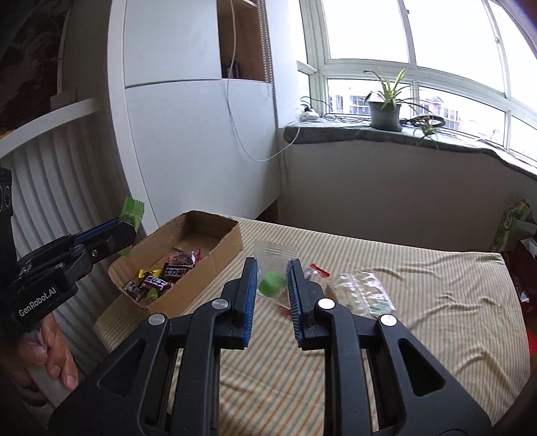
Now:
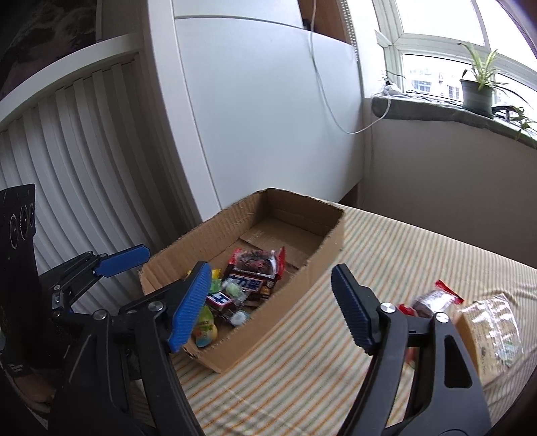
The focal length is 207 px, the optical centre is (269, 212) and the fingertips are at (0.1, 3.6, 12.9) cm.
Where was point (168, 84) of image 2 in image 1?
[121, 139]
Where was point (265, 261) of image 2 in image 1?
[188, 258]
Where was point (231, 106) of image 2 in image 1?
[164, 153]
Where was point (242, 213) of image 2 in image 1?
[173, 229]
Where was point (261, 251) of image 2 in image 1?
[185, 253]
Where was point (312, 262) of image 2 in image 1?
[213, 254]
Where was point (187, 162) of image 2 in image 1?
[136, 197]
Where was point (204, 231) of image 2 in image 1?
[148, 243]
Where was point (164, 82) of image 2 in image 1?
[118, 138]
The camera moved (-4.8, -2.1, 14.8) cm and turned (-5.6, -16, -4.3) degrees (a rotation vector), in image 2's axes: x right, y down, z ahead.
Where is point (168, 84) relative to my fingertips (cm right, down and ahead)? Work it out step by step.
In image 1: (121, 139)
Lens distortion: too large to triangulate
Depth ≈ 20.2 cm
Right of the camera ≈ -12.8 cm
Down from the camera ≈ -16.2 cm
Offset = (right, down, depth) − fingertips = (-12.8, -16.2, 20.2) − (0.1, 3.6, 12.9) = (-12.9, -19.8, 7.3) cm
Would the fingertips close on that exact spot? no
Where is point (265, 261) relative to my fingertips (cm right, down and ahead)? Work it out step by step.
In image 1: (188, 258)
Lens distortion: too large to triangulate
Depth ≈ 26.1 cm
Right of the camera = (x − centre x) × depth / focal length = (265 − 269) × 26.1 / 207 = -0.5 cm
Down from the camera = (y − centre y) × depth / focal length = (261 − 212) × 26.1 / 207 = 6.2 cm
Offset = (right, down, depth) − fingertips = (-0.5, 6.2, 26.1) − (0.1, 3.6, 12.9) = (-0.6, 2.6, 13.2) cm
Would the fingertips close on that exact spot? no
